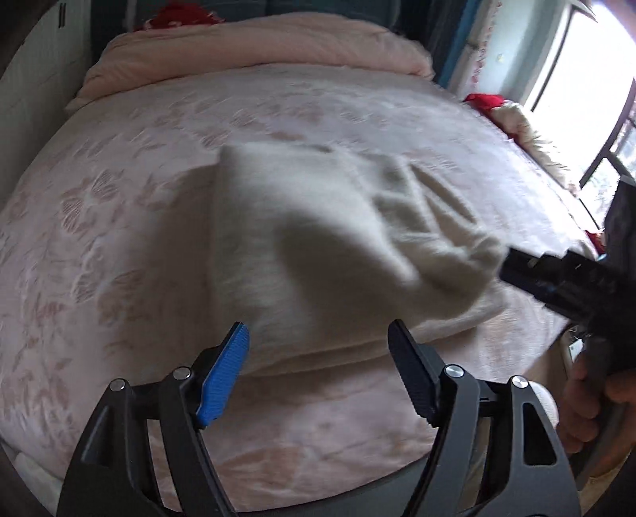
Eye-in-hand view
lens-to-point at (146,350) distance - 6 inches.
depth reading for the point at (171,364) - 6 inches.
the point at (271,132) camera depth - 14 inches.
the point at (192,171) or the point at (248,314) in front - The point at (248,314).
